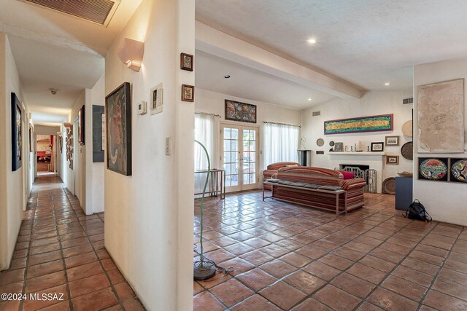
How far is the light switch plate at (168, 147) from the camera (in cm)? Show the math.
Opposite edges: (167, 136), (167, 156)
Physical span ≈ 12.4 cm
Apparent span = 156 - 136 = 20 px
Focal length ≈ 230 px
Distance = focal length · physical span / apparent span = 230 · 12.4 / 20 = 142.6 cm
